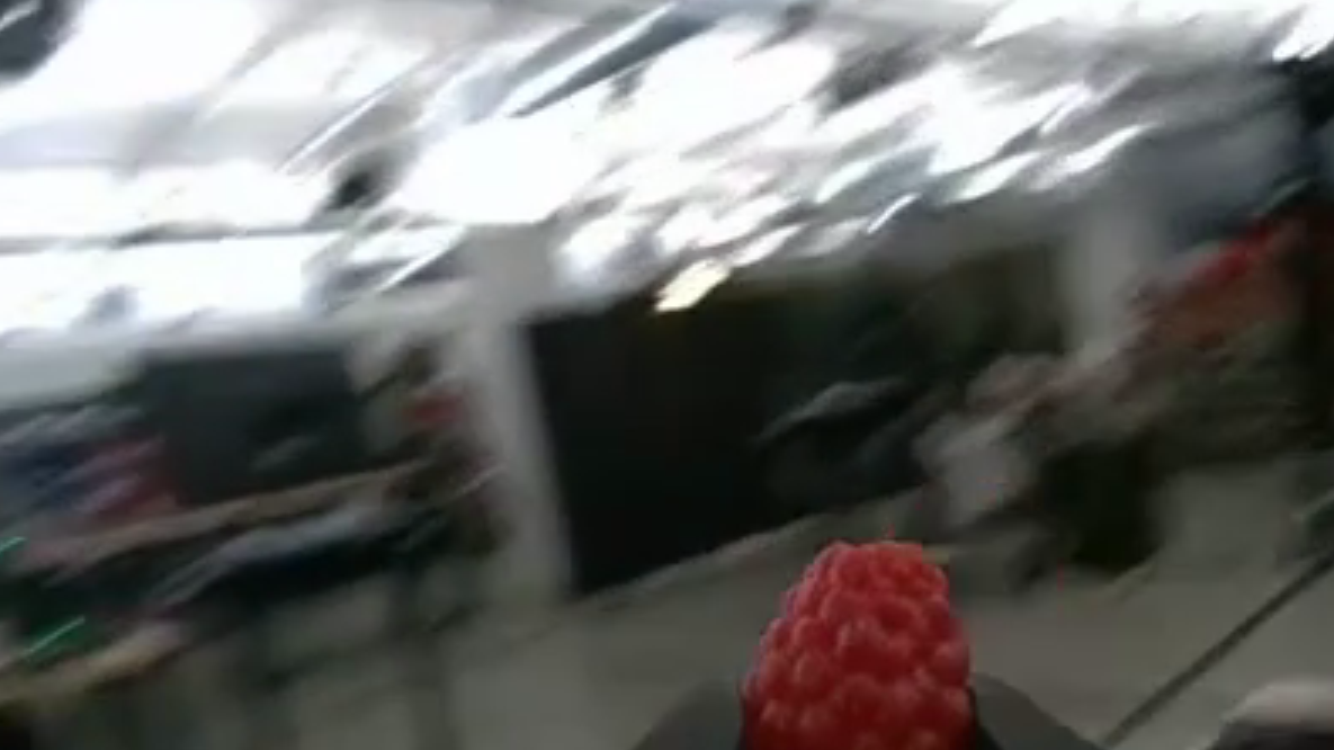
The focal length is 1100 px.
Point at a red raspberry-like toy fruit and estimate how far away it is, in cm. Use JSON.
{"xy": [862, 663], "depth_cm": 9.5}
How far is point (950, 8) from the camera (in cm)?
446.1
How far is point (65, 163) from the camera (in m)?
3.73
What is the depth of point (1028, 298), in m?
4.80
